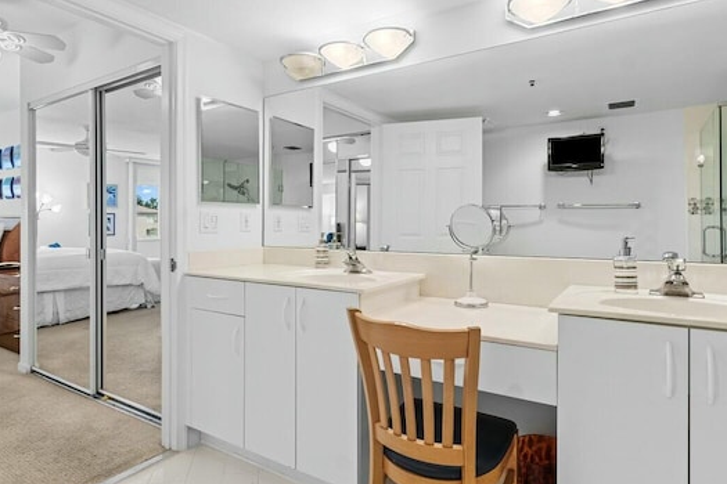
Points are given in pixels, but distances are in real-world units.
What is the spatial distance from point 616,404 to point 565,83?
1289 mm

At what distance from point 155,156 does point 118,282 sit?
5.96 feet

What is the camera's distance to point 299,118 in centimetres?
260

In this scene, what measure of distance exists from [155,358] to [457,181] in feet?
9.30

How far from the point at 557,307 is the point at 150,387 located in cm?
279

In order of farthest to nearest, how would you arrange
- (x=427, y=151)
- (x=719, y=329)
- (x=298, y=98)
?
(x=298, y=98) → (x=427, y=151) → (x=719, y=329)

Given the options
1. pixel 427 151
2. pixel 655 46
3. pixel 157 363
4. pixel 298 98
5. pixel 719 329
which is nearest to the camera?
pixel 719 329

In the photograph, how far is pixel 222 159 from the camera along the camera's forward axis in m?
2.50

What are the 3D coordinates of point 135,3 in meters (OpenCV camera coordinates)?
(-1.06, -1.11, 2.05)

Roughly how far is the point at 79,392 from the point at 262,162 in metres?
1.97

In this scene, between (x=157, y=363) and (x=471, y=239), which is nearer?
(x=471, y=239)

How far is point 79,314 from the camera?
13.8 ft

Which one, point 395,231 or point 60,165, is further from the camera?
point 60,165

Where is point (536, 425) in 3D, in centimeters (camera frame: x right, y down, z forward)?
(75, 79, 189)

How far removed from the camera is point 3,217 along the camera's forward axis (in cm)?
521

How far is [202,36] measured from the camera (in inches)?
92.9

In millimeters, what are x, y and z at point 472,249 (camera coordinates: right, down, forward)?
(505, 35, 2009)

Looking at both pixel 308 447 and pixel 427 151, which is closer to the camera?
pixel 308 447

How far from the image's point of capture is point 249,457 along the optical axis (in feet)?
7.01

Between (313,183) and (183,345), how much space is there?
3.70 feet

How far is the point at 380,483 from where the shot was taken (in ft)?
4.71

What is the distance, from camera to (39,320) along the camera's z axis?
150 inches

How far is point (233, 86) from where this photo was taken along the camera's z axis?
2.53m
